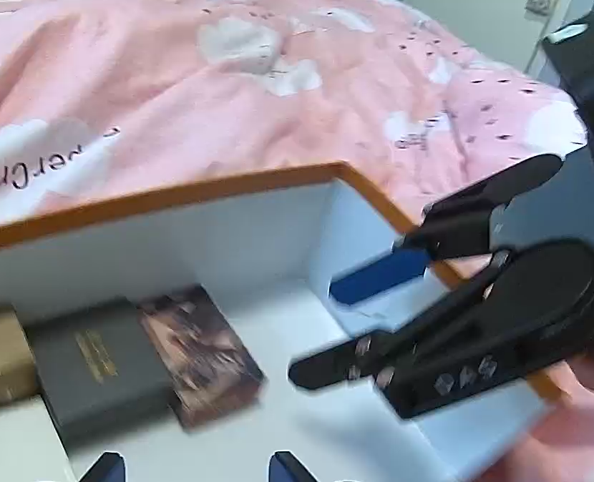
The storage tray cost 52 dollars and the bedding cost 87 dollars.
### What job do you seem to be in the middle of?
Arranging small boxes in a tray

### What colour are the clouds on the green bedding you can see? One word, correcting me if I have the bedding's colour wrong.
Pink

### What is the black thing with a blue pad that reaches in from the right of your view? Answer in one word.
Gripper

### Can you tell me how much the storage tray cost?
The storage tray cost 52 dollars.

### Which is farther from the spot the photo was taken from, the printed box at (206, 353) or the tray at (117, 210)?
The printed box

### Is the grey box at (99, 364) in excess of 50 cm from the lens? Write 1 for yes and 0 for no.
0

